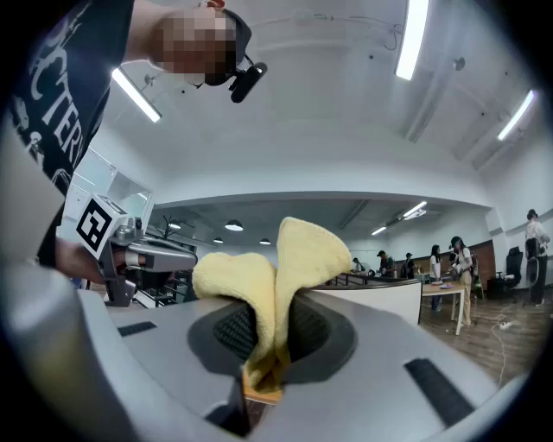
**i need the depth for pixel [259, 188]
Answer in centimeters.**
181.6cm.

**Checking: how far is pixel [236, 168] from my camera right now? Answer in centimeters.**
202.4cm.

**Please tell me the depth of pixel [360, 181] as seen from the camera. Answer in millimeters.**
1616mm.

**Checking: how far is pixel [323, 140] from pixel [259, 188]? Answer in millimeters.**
1404mm.

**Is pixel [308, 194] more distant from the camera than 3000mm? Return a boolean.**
False

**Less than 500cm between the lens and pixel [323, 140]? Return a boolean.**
True

